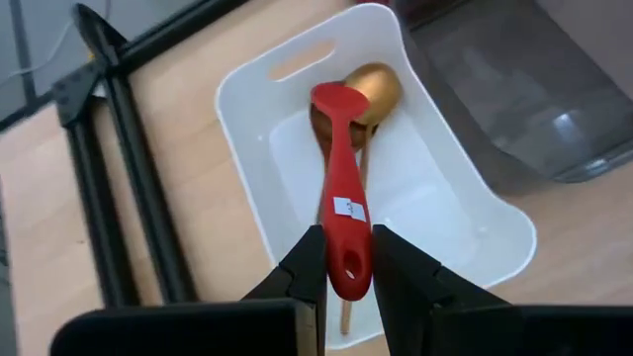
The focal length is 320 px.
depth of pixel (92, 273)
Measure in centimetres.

31.3 centimetres

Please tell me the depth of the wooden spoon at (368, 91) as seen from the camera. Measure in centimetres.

24.7 centimetres

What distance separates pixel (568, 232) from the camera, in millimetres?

223 millimetres

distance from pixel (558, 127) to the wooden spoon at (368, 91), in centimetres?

14.7 centimetres

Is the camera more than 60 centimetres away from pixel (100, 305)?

no

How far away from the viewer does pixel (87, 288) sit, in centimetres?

31.0 centimetres

